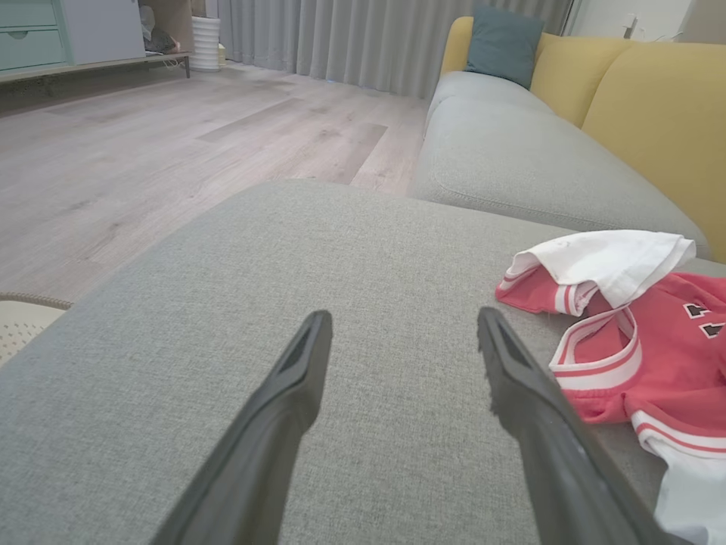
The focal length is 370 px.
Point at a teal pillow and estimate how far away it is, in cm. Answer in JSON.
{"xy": [504, 38], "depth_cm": 232.3}
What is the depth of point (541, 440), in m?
0.072
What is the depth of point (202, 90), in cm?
230.6
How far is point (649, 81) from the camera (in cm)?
105.4
